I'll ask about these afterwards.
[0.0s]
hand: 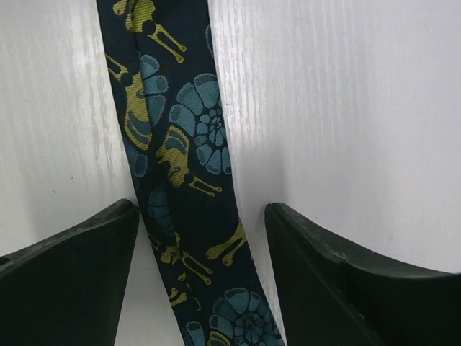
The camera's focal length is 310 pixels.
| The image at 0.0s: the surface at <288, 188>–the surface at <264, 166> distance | 0.7 inches |
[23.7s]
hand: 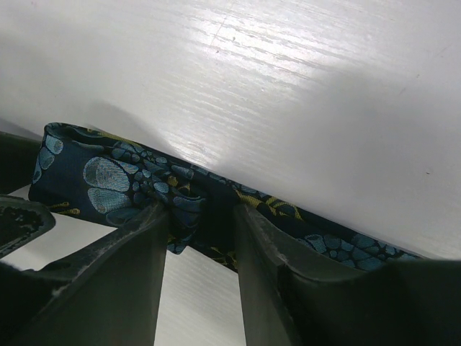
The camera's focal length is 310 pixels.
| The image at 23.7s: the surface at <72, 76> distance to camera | 6.5 inches |
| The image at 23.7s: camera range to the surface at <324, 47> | 5.2 inches |
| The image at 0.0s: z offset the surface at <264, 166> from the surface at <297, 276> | 1.9 inches |
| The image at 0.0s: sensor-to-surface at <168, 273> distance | 5.9 inches |
